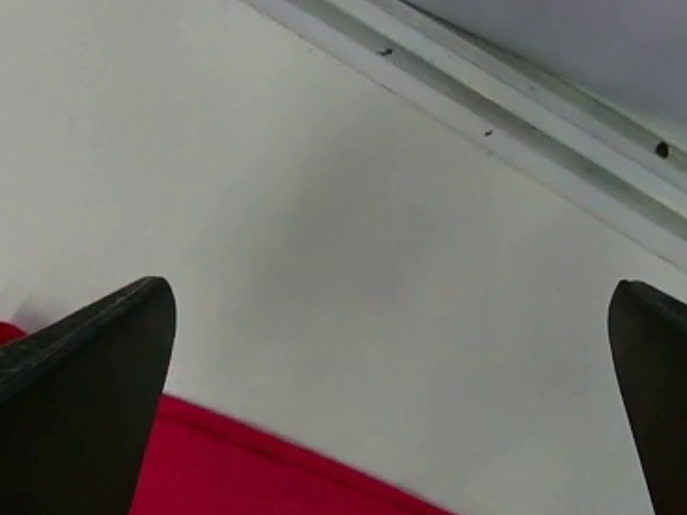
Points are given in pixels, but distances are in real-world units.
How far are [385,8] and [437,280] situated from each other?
0.121 meters

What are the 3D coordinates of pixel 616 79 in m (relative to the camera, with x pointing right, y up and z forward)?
(0.118, 0.077, 0.304)

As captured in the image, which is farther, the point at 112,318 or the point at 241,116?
the point at 241,116

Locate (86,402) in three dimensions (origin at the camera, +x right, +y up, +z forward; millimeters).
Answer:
(-38, -21, 114)

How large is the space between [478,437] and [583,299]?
0.220ft

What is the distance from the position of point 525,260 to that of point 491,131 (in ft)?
0.185

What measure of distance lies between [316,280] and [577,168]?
0.124m

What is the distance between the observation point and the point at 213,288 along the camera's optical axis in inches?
11.14

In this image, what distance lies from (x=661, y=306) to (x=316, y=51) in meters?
0.207

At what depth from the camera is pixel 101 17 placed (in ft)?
0.959

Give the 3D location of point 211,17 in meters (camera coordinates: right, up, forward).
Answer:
(-0.053, 0.097, 0.294)

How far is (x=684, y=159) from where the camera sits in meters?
0.331

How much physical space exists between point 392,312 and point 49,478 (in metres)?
0.189

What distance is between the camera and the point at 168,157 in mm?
288

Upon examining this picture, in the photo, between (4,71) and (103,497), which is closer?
(103,497)

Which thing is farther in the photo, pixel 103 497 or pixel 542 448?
pixel 542 448

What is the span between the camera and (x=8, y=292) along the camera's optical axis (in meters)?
0.280

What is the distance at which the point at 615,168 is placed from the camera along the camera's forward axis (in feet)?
1.009

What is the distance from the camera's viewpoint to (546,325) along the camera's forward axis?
0.285m

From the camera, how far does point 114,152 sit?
28.7cm

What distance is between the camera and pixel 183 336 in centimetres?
28.1
